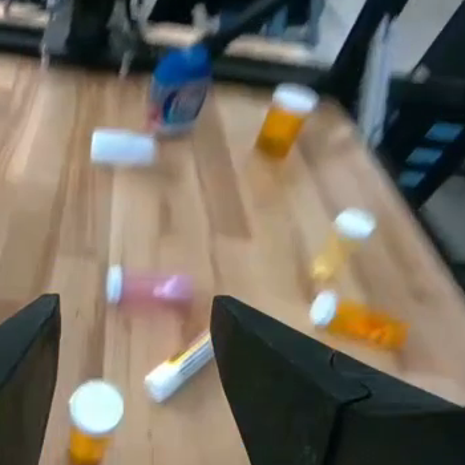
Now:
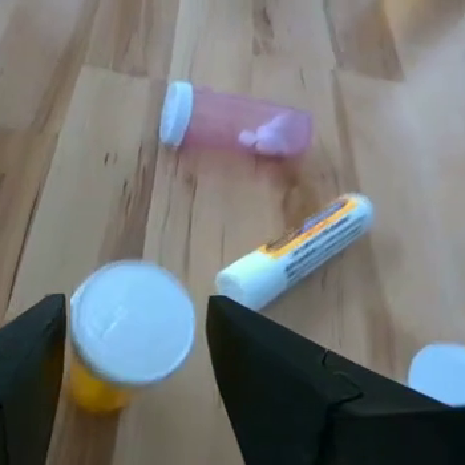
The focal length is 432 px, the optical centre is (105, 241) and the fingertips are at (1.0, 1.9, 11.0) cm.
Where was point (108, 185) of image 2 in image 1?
[79, 330]
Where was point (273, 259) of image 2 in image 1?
[173, 366]
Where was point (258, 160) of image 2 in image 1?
[165, 304]
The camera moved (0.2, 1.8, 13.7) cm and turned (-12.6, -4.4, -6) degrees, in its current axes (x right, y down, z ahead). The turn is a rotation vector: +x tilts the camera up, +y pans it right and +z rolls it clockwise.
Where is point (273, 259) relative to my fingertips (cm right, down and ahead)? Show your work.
In image 1: (173, 366)
Lens distortion: small
Without the rotation = (173, 366) rotated by (12.6, 4.4, 6) degrees = (196, 277)
Parallax in x = 196 - 273 = -77 px
Pixels from centre = 196 - 105 = 91 px
Depth = (focal length * move right - pixels from centre * move ahead) / parallax = (432 * 0.2 - 91 * 13.7) / (-77) = (86.4 - 1246.7) / (-77) = -1160.3 / (-77) = 15.1 cm
Right of the camera = (x - centre x) * depth / focal length = (273 - 105) * 15.1 / 432 = 5.9 cm
Down from the camera = (y - centre y) * depth / focal length = (259 - 241) * 15.1 / 432 = 0.6 cm
From the fingertips = (right, down, depth) - fingertips = (5.9, 0.6, 15.1) - (1.0, 1.9, 11.0) = (4.9, -1.3, 4.1) cm
Is that point where the fingertips would close? no
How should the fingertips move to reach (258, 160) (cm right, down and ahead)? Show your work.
In image 1: (165, 304)
Lens distortion: small
Without the rotation = (165, 304) rotated by (12.6, 4.4, 6) degrees = (197, 217)
Parallax in x = 197 - 258 = -61 px
Pixels from centre = 197 - 105 = 92 px
Depth = (focal length * move right - pixels from centre * move ahead) / parallax = (432 * 0.2 - 92 * 13.7) / (-61) = (86.4 - 1260.4) / (-61) = -1174 / (-61) = 19.2 cm
Right of the camera = (x - centre x) * depth / focal length = (258 - 105) * 19.2 / 432 = 6.8 cm
Down from the camera = (y - centre y) * depth / focal length = (160 - 241) * 19.2 / 432 = -3.6 cm
From the fingertips = (right, down, depth) - fingertips = (6.8, -3.6, 19.2) - (1.0, 1.9, 11.0) = (5.8, -5.5, 8.2) cm
Is that point where the fingertips would close? no
